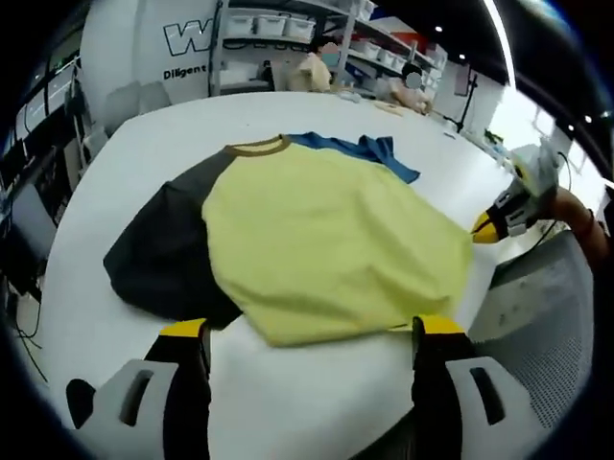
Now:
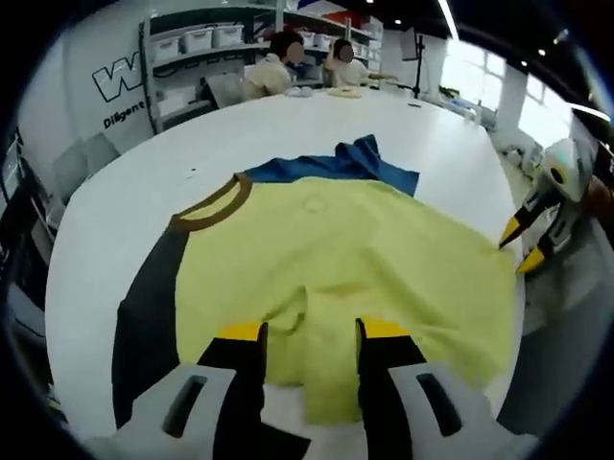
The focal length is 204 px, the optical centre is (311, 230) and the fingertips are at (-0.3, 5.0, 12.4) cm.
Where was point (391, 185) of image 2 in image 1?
[391, 170]
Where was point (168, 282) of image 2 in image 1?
[211, 179]
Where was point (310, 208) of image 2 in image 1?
[326, 168]
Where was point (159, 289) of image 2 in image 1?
[203, 181]
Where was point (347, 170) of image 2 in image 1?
[363, 154]
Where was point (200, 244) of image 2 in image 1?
[243, 164]
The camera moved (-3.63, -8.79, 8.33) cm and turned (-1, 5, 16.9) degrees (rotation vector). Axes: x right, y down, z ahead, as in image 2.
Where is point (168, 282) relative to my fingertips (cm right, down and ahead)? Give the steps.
Match in image 1: (211, 179)
Lens distortion: too large to triangulate
Depth ≈ 17.3 cm
Right of the camera ≈ -15.3 cm
Down from the camera ≈ 5.6 cm
From the fingertips = (right, down, depth) − fingertips = (-15.3, 5.6, 17.3) − (-0.3, 5.0, 12.4) = (-15.0, 0.6, 4.9) cm
Between the fingers? no
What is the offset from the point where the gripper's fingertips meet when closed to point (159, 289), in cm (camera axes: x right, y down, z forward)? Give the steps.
Match in image 1: (203, 181)
Lens distortion: too large to triangulate
Depth ≈ 16.5 cm
Right of the camera ≈ -16.1 cm
Down from the camera ≈ 6.4 cm
From the fingertips = (right, down, depth) − fingertips = (-16.1, 6.4, 16.5) − (-0.3, 5.0, 12.4) = (-15.8, 1.4, 4.1) cm
Between the fingers? no
